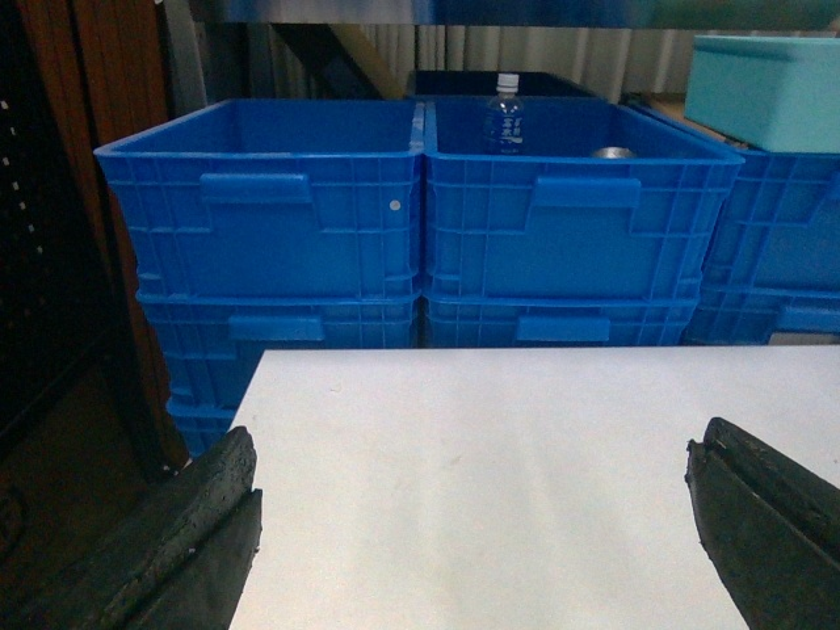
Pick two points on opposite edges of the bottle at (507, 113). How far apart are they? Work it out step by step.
Physical span ≈ 5.3 cm
Endpoints: (486, 113), (522, 114)
Span in the image = sqrt((522 - 486)^2 + (114 - 113)^2) = 36 px
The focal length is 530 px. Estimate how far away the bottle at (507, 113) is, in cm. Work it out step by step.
Depth = focal length * physical span / span in the image = 530 * 5.3 / 36 = 78.0 cm
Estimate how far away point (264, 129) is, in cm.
87.1
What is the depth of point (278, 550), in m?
0.369
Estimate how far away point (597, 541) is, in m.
0.377
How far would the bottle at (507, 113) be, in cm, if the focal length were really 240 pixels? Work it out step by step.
Depth = focal length * physical span / span in the image = 240 * 5.3 / 36 = 35.3 cm
